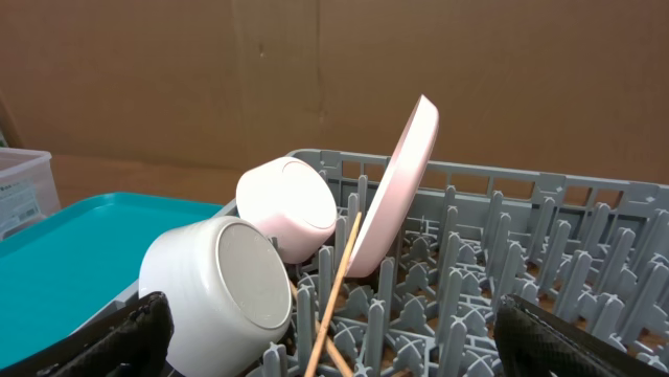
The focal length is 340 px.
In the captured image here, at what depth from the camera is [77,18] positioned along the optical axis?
651 mm

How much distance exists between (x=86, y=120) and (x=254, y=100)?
436 millimetres

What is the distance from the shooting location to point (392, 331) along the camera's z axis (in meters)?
0.300

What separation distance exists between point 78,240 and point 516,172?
576mm

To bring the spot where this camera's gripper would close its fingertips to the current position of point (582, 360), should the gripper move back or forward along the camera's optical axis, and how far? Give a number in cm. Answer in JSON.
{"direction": "back", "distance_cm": 3.1}

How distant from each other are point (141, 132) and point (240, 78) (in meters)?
0.285

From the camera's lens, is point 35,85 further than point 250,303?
Yes

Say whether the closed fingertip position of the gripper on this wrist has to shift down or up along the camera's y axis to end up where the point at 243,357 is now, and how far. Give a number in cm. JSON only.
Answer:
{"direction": "down", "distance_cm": 7.1}

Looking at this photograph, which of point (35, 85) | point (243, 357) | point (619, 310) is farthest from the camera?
point (35, 85)

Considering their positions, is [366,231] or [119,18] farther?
[119,18]

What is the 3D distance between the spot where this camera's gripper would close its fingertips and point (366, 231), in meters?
0.163

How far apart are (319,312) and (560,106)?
1.562 feet

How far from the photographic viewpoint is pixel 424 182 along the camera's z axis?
0.621 metres

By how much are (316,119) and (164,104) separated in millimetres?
321

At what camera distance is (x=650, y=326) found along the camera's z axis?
29.9 cm

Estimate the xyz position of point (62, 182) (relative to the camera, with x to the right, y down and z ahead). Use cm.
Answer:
(-50.2, -0.8, 62.6)

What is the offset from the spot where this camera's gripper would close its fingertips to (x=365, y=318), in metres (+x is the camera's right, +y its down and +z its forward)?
(0.033, 0.095, 0.239)

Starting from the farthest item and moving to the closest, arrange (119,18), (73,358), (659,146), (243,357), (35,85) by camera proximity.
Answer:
(35,85)
(119,18)
(659,146)
(243,357)
(73,358)

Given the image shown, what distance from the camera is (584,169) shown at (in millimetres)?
541

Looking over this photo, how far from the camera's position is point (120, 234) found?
1.532 ft

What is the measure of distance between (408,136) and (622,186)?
1.006 ft

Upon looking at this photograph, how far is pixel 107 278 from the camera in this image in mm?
384

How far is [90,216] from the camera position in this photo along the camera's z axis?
0.510m

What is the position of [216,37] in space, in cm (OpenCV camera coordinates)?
(-20.2, -26.3, 59.3)

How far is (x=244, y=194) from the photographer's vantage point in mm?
344

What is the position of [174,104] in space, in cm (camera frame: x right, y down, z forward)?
(-31.6, -16.5, 67.6)

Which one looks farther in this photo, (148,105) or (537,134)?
(148,105)
